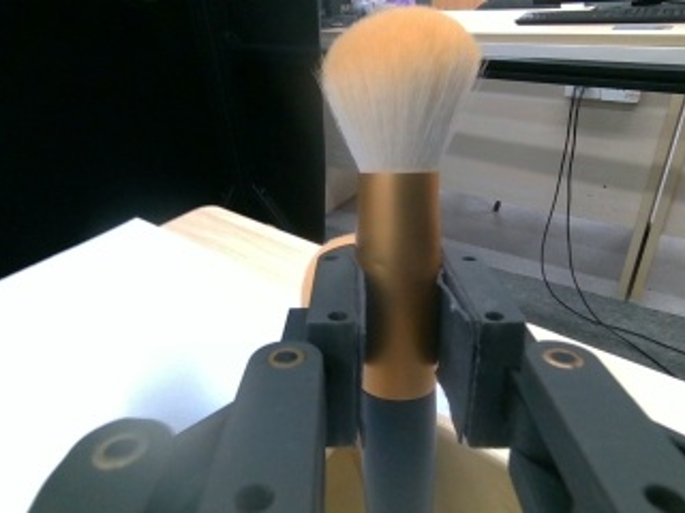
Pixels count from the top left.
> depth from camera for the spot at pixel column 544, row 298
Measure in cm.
Approximately 144.3 cm
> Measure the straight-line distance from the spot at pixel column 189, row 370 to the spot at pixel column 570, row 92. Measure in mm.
Approximately 1188 mm
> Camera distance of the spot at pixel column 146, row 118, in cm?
Approximately 131.6 cm
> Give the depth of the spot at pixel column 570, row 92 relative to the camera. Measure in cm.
Approximately 117.0 cm
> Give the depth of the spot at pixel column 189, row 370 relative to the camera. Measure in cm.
Approximately 35.5 cm
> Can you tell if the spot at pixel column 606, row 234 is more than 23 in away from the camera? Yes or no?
Yes
